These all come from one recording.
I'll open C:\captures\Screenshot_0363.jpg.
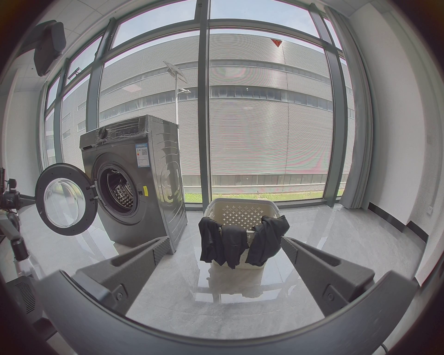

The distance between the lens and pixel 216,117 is 1036 millimetres.
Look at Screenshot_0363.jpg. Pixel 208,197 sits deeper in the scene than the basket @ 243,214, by 354 millimetres.
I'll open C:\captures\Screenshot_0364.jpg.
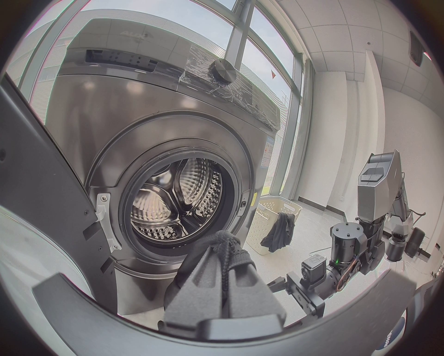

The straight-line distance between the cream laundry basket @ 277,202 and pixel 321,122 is 1963 millimetres.
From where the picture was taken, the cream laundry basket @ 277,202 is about 994 millimetres away.
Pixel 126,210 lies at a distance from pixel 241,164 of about 297 millimetres.
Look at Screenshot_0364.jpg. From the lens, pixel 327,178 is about 1737 millimetres away.
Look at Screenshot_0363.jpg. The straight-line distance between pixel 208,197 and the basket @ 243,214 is 447 millimetres.
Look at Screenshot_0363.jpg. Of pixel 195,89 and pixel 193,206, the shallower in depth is pixel 195,89.
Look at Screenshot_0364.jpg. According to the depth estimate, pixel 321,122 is 1702 millimetres from the camera.
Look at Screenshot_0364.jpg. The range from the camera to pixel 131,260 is 205 millimetres.
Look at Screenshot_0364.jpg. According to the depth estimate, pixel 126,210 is 180 millimetres from the camera.
